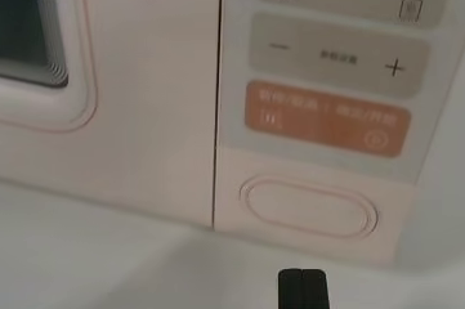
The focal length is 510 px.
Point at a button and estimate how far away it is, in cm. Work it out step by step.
Location: (308, 209)
Edge pixels: (241, 192), (373, 224)
Span in the image = √((373 − 241)² + (224 − 192)²) = 136 px
True span ≈ 5.6 cm
Distance from the camera = focal length × true span ÷ span in the image = 510 × 5.6 ÷ 136 = 21.0 cm
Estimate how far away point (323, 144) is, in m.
0.190
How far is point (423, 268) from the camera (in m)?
0.245
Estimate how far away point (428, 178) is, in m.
0.296
